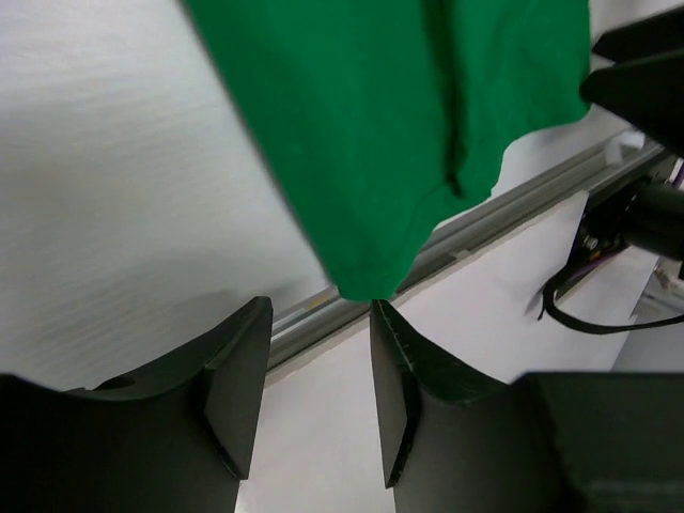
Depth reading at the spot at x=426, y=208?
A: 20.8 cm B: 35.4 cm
A
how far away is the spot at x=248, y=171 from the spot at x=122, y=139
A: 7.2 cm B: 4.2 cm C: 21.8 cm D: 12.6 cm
B
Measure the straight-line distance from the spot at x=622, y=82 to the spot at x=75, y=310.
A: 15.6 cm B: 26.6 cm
B
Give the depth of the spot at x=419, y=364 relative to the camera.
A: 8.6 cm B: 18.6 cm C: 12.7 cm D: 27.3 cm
A
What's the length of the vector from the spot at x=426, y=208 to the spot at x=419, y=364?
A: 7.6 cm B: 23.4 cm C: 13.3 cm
C
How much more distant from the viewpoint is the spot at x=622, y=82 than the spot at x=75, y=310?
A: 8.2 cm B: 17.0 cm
A
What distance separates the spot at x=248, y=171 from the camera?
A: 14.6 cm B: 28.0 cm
A
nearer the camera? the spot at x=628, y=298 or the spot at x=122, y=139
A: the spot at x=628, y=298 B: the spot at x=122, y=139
B
